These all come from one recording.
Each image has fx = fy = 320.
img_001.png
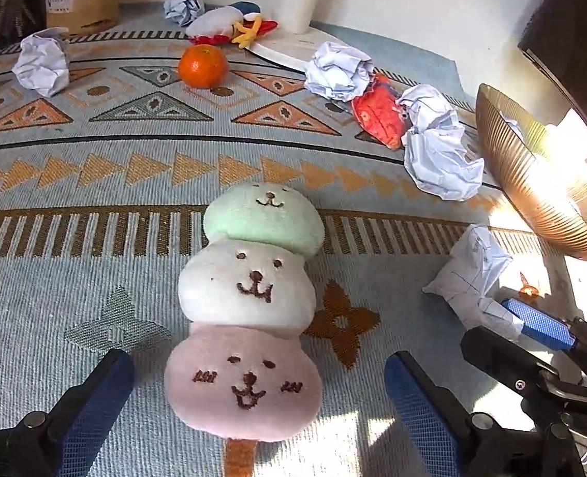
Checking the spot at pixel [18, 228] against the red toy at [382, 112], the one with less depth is the spot at pixel [18, 228].
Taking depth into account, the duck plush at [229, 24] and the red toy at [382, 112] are 171 mm apart.
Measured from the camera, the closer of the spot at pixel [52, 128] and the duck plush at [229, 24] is the spot at pixel [52, 128].
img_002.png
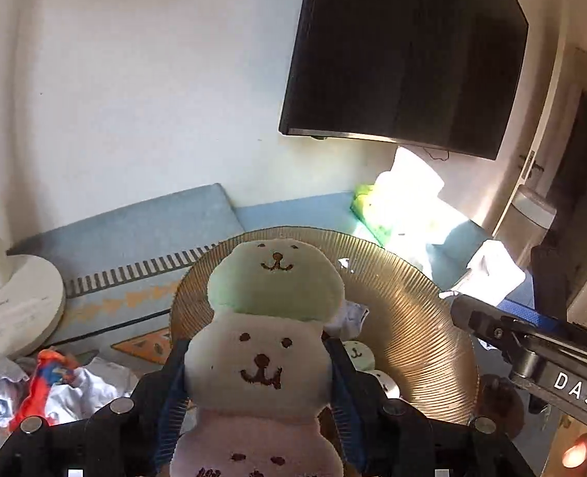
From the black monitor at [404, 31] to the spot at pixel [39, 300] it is 580 mm.
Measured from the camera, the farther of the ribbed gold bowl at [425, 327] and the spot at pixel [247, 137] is the spot at pixel [247, 137].
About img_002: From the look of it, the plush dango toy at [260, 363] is 96 mm from the camera.
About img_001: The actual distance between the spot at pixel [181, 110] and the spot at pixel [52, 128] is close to 93 mm.
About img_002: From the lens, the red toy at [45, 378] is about 170 mm away.
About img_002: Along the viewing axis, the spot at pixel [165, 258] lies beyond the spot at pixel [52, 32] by 161 mm.
